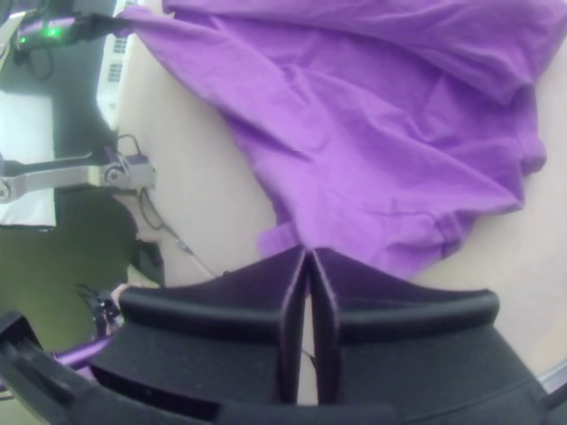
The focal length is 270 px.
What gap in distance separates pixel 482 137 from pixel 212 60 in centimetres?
29.1

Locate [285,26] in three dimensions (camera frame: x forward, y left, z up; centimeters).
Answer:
(25.3, 0.3, 20.9)

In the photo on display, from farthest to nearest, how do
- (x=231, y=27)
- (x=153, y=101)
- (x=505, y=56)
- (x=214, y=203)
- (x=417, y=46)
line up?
(x=153, y=101) > (x=214, y=203) > (x=231, y=27) > (x=417, y=46) > (x=505, y=56)

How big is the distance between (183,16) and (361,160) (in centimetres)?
36.6

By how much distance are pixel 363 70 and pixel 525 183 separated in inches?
7.16

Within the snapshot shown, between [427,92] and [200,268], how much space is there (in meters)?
0.48

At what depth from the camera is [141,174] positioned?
541 millimetres

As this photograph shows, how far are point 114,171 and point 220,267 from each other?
30.8cm

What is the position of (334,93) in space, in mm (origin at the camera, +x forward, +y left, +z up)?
(231, -46, 110)

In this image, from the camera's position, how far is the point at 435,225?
18.3 cm

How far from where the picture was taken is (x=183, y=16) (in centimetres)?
32.7

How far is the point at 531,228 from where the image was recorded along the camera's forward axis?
0.16m

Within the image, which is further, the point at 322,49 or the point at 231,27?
the point at 231,27

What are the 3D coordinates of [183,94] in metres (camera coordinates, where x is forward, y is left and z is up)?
(0.428, 0.183, 0.204)

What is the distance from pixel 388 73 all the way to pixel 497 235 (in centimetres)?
18.1

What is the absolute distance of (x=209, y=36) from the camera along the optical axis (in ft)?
0.89

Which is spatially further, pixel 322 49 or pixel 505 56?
pixel 322 49

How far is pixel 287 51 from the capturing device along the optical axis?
0.847 ft

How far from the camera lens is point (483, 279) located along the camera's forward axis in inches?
7.92

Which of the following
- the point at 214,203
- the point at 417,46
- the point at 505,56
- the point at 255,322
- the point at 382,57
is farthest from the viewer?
the point at 214,203

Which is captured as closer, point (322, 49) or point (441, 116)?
point (441, 116)

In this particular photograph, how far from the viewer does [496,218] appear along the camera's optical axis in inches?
7.27

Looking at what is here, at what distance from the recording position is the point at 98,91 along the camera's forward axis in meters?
0.87
